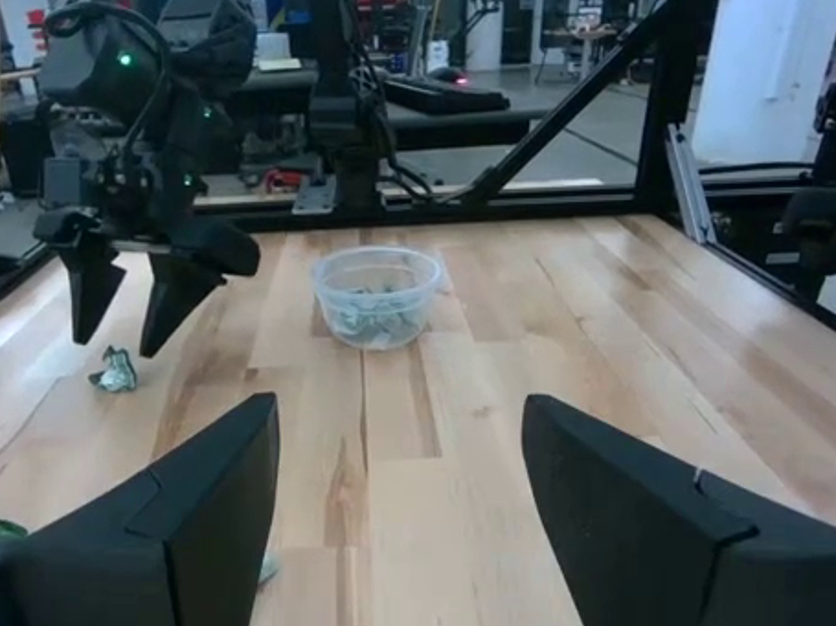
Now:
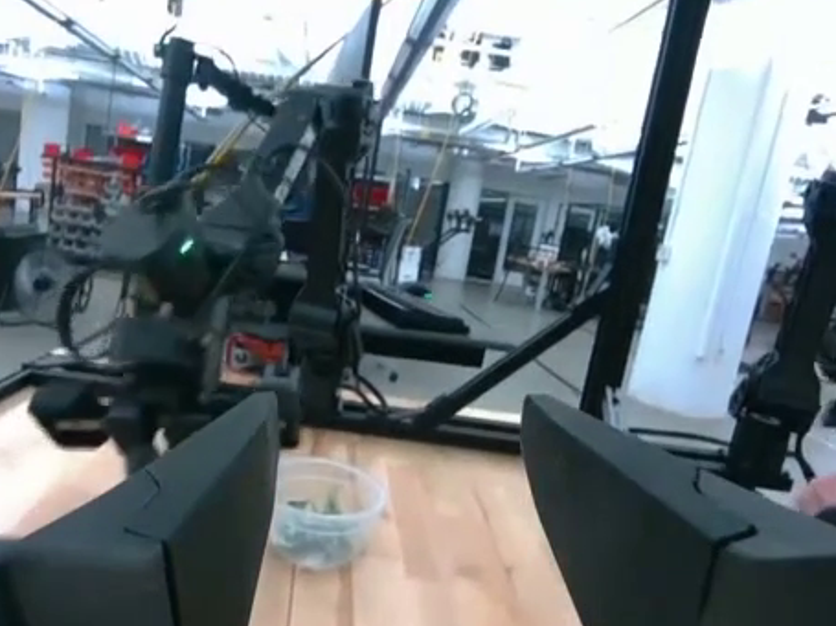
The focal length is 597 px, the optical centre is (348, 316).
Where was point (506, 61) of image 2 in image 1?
out of view
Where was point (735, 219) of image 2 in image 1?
out of view
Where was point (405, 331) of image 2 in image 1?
[439, 118]
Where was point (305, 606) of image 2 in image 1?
[378, 380]
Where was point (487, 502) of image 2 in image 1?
[550, 264]
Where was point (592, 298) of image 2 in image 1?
[647, 21]
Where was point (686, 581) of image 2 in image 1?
on the gripper
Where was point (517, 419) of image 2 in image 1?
[572, 182]
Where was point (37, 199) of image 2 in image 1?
[39, 75]
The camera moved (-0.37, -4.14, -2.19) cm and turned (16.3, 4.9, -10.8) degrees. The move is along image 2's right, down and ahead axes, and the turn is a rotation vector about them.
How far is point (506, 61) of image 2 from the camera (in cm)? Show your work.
In image 1: out of view, so can't triangulate
Depth ≈ 456.5 cm
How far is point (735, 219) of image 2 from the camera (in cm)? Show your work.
In image 1: out of view, so can't triangulate
Depth ≈ 330.0 cm
